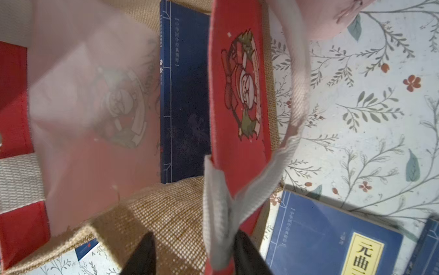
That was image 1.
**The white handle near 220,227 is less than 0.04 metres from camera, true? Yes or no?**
No.

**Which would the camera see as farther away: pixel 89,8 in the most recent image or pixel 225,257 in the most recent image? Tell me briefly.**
My answer is pixel 89,8 in the most recent image.

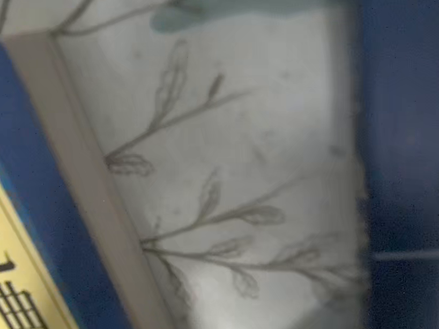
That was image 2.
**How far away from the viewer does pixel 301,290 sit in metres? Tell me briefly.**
0.079 metres or so.

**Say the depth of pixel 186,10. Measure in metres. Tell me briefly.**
Pixel 186,10 sits about 0.066 metres away.

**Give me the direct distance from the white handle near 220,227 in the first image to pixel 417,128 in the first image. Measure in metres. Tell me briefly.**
roughly 0.303 metres

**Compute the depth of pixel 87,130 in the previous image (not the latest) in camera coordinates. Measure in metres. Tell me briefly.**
Close to 0.212 metres.

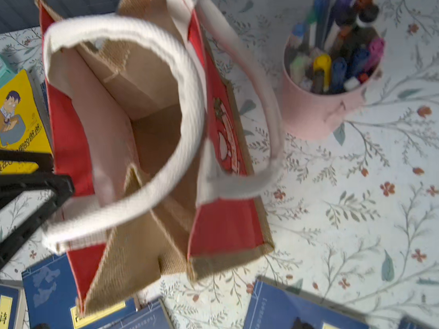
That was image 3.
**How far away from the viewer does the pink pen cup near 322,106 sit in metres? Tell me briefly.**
Looks like 0.313 metres.

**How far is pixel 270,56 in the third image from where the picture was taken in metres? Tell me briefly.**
I'd estimate 0.459 metres.

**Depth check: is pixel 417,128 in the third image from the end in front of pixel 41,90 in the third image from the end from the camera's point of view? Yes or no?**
No.

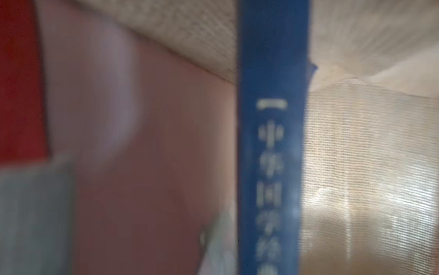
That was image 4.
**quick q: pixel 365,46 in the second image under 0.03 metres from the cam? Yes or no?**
No.

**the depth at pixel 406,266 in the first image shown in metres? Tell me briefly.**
The depth is 0.292 metres.

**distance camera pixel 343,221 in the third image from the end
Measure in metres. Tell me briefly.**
I'd estimate 0.073 metres.

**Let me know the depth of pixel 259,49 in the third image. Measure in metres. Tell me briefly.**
About 0.464 metres from the camera.

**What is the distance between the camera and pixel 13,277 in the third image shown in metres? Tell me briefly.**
Around 0.403 metres.

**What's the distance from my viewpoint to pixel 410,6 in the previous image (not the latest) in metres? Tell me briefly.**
I'd estimate 0.450 metres.

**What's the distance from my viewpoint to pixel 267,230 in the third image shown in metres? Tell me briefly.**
0.379 metres or so.

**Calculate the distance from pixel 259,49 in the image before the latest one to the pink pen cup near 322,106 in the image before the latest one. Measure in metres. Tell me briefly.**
0.195 metres

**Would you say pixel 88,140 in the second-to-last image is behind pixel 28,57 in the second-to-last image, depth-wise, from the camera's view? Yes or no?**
No.

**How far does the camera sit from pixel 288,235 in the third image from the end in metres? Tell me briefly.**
Roughly 0.075 metres from the viewpoint.

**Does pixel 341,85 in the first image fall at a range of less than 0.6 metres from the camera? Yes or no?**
Yes.

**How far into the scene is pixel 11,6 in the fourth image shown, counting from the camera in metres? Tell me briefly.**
About 0.059 metres from the camera.

